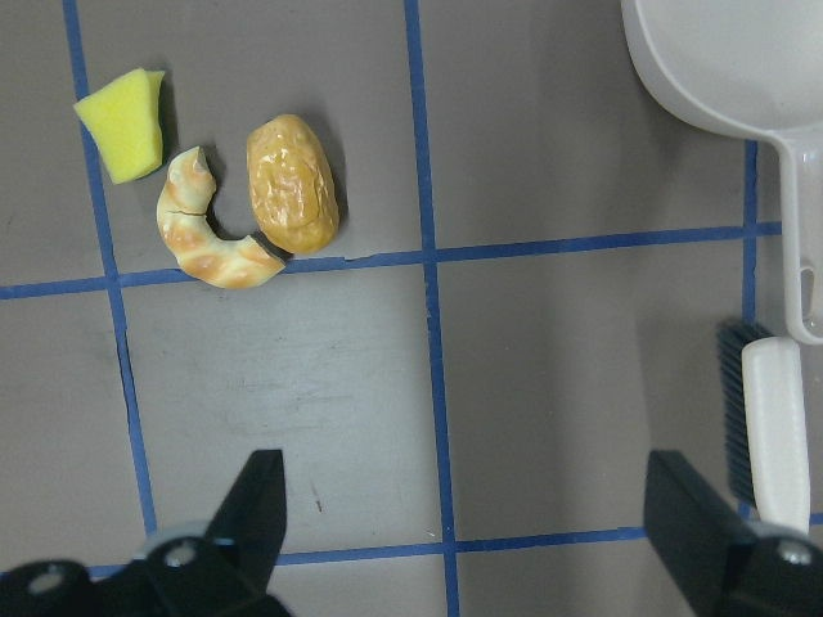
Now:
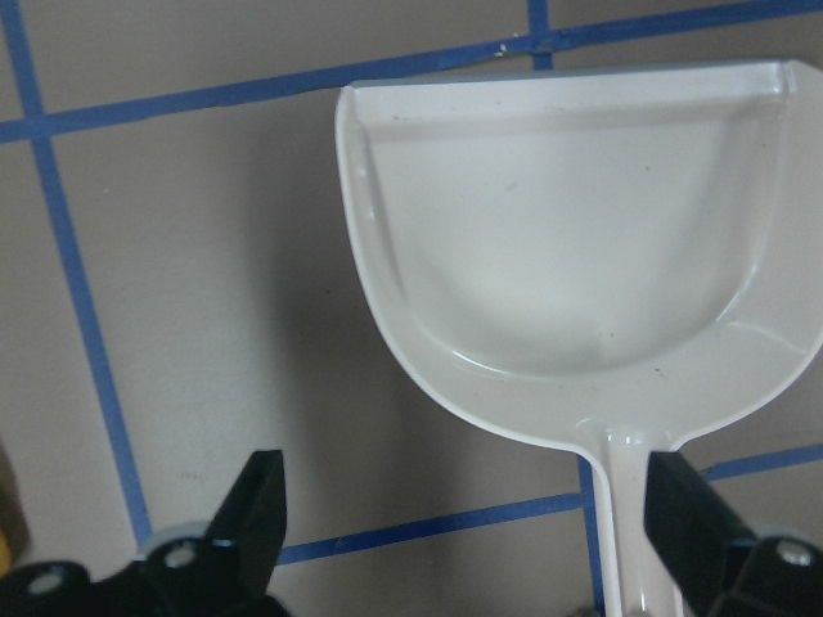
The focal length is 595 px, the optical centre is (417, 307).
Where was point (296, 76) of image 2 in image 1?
out of view
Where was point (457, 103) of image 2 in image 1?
out of view
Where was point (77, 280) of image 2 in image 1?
[417, 45]
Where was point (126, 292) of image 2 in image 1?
[448, 56]
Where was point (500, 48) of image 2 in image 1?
out of view
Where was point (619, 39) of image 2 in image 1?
out of view
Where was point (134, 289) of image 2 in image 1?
[453, 55]
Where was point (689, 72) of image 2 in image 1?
out of view
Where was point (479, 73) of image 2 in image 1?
out of view
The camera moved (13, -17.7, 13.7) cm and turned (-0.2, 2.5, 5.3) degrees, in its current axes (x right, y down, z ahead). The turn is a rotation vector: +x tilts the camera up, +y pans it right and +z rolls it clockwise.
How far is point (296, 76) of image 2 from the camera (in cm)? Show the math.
In image 1: out of view, so can't triangulate
Estimated depth: about 28.5 cm
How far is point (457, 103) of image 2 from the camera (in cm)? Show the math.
In image 1: out of view, so can't triangulate
Estimated depth: about 27.7 cm
